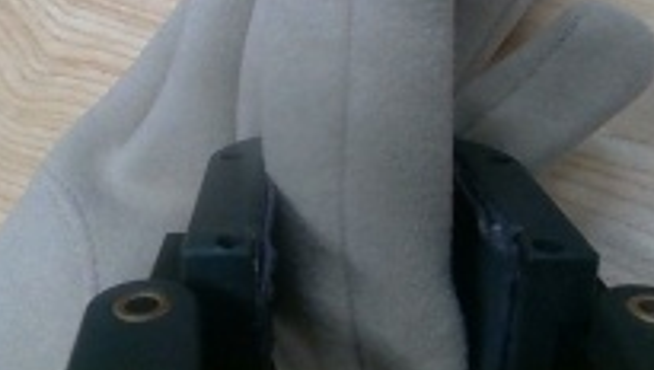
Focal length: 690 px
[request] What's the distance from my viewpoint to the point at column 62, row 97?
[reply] 15 cm
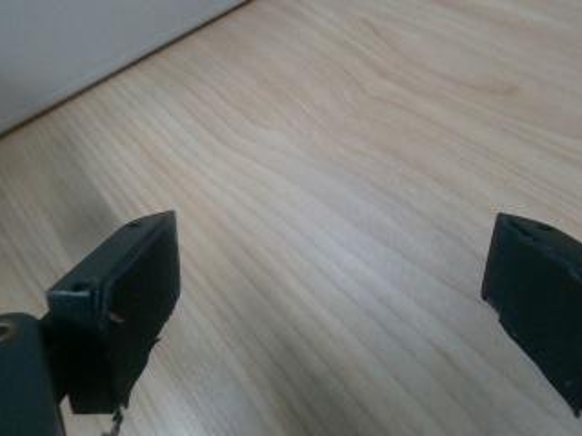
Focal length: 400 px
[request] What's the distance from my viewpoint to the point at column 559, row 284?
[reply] 8 cm
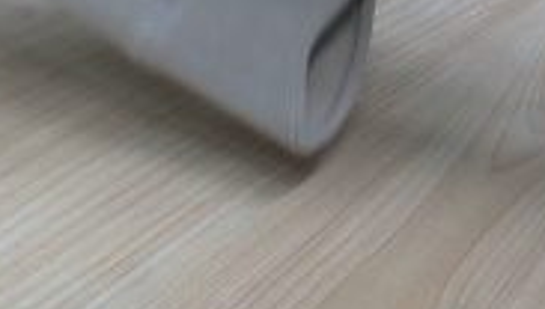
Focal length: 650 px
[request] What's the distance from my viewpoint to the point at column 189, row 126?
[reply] 23 cm
